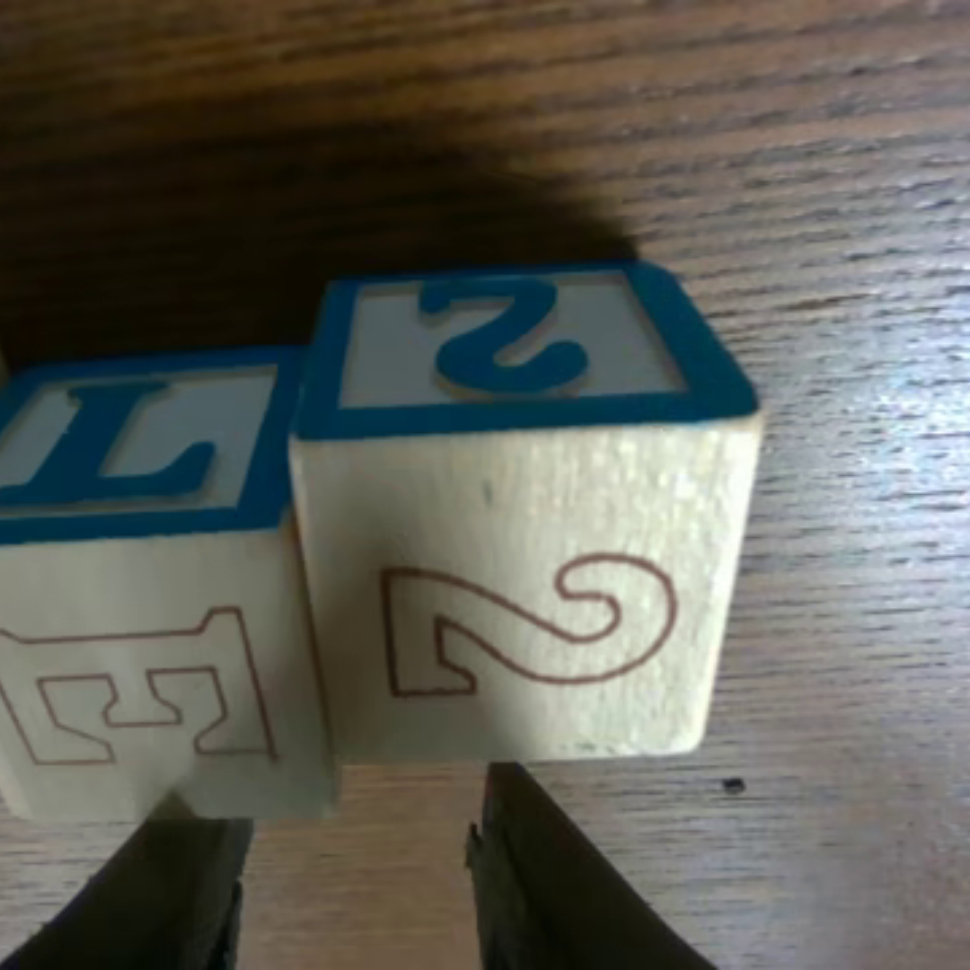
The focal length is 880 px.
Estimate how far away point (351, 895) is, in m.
0.13
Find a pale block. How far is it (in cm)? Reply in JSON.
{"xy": [529, 435], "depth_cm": 5.3}
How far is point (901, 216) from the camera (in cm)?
7.4
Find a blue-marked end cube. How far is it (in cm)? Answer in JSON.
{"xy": [505, 348], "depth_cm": 6.2}
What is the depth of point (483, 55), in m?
0.07
